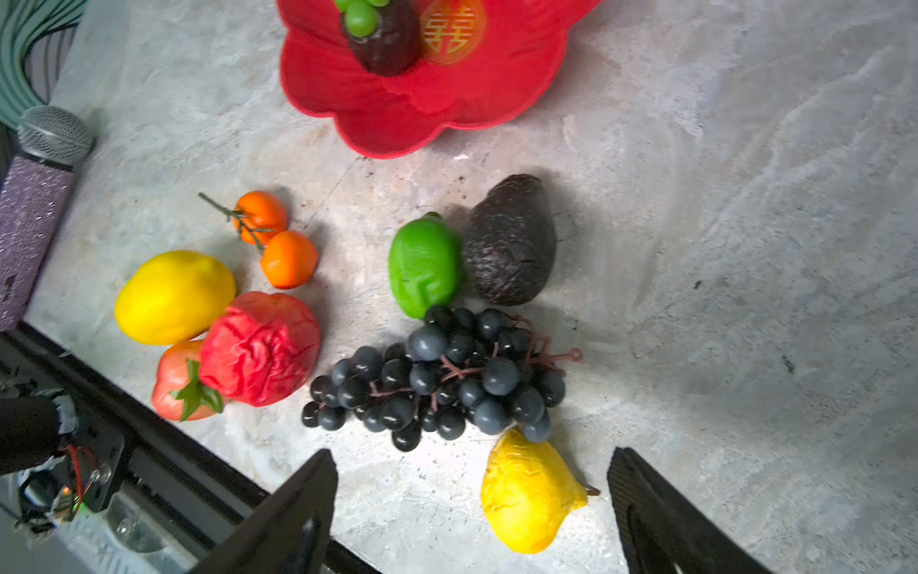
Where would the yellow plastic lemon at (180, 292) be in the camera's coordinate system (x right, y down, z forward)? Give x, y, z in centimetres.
(-22.0, 0.7, 24.2)
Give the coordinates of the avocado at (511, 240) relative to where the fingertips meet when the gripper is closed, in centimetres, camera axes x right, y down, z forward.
(2.2, -7.2, 8.0)
